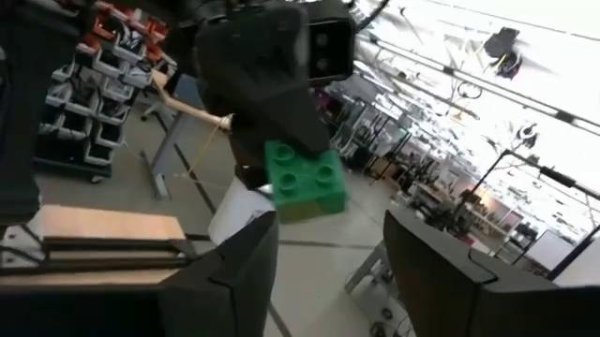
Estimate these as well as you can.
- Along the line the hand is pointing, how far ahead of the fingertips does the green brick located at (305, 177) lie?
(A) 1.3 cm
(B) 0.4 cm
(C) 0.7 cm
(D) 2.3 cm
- (D)
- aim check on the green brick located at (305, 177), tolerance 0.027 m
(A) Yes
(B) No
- (A)
